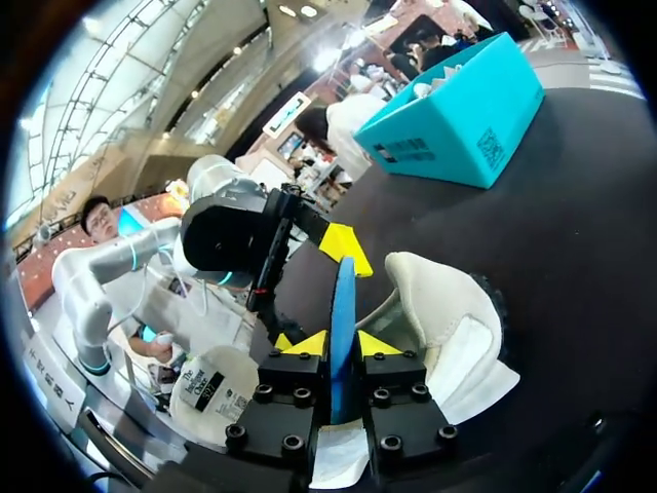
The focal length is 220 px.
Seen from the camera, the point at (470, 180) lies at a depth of 0.25 metres.
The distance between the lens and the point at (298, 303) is 0.49 metres.
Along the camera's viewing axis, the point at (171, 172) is 4.40 metres out.
